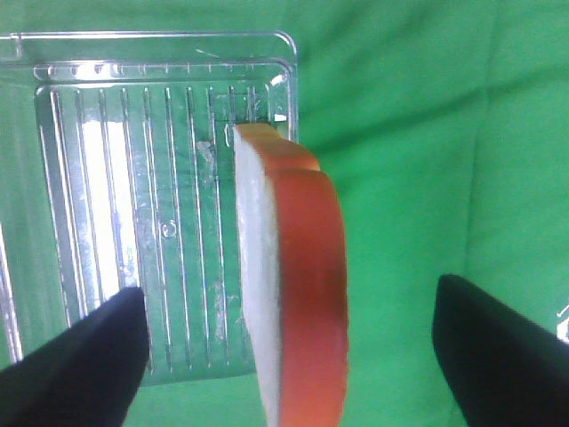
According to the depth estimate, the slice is 117 millimetres from the camera.
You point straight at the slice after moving 2 millimetres right and 23 millimetres up.
